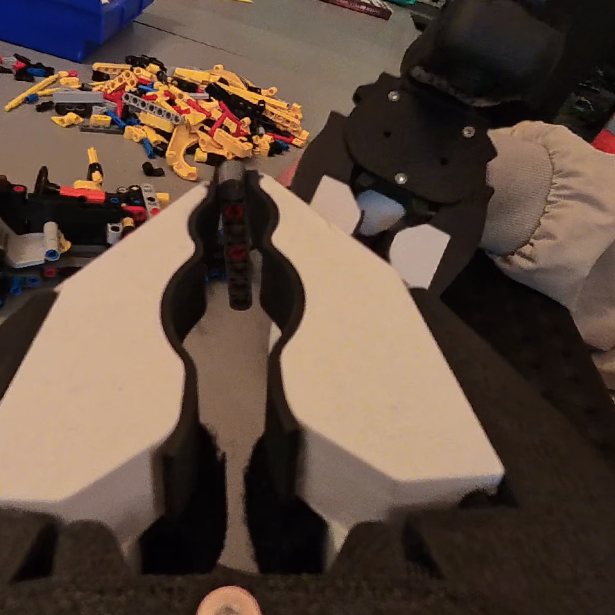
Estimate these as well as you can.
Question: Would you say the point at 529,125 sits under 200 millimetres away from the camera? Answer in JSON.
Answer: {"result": false}

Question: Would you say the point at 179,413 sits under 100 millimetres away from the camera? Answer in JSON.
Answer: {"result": true}

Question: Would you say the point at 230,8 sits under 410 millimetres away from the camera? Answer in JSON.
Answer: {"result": false}

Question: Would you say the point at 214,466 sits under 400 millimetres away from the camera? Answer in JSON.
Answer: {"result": true}

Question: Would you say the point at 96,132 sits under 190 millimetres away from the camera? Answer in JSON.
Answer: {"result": false}

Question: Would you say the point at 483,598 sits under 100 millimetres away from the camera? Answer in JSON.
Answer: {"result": true}

